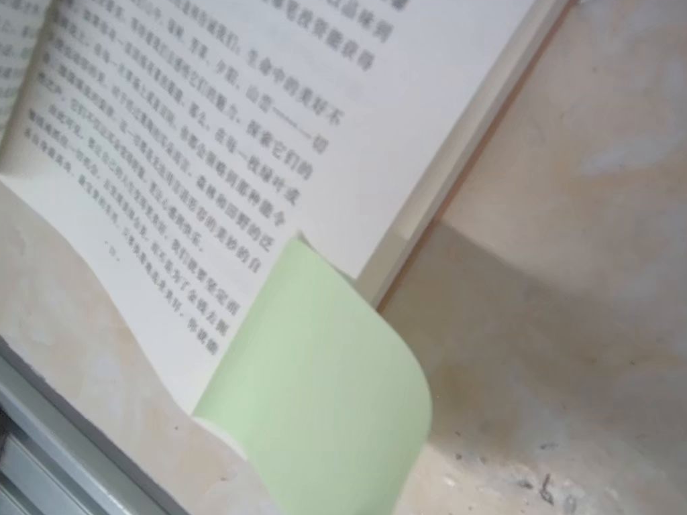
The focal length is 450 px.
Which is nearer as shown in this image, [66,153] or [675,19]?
[675,19]

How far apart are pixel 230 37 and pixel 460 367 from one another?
98 millimetres

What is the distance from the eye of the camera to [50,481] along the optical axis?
0.182 meters

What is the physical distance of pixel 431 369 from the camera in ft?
0.394

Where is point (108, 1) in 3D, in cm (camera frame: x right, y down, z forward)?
(-6.4, -6.5, 13.0)

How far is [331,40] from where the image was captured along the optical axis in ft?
0.356

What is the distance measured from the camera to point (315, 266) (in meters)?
0.114

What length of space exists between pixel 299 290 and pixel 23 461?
0.531 ft

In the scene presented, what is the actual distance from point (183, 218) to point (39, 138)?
61 millimetres

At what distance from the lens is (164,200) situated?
134 millimetres

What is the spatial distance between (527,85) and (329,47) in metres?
0.046

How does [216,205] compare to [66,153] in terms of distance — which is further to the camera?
[66,153]

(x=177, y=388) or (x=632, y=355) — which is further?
(x=177, y=388)

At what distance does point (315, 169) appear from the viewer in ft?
0.377

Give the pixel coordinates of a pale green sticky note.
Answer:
(323, 386)

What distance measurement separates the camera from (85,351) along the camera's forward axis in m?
0.168

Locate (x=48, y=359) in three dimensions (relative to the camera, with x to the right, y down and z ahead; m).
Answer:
(-0.116, 0.038, 0.176)

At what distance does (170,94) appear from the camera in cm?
12.7
